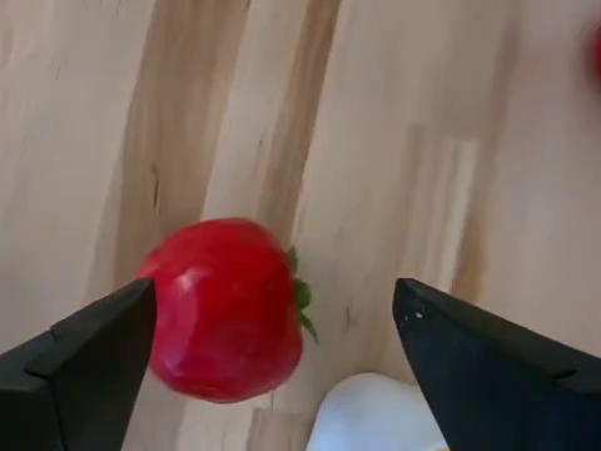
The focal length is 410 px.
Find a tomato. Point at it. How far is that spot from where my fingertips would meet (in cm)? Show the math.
Where the fingertips would meet: pixel (280, 299), depth ≈ 11.0 cm
Tomato: pixel (219, 268), depth ≈ 13.2 cm
Ahead = object depth - fingertip depth = 13.2 - 11.0 = 2.2 cm
Right of the fingertips ≈ -1.8 cm
Down from the fingertips ≈ -0.6 cm
Straight-line distance = sqrt(ahead^2 + right^2 + down^2) = sqrt(2.2^2 + (-1.8)^2 + (-0.6)^2) = 2.9 cm
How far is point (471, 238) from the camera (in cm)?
20.8
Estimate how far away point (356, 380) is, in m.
0.192
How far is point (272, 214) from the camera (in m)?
0.195
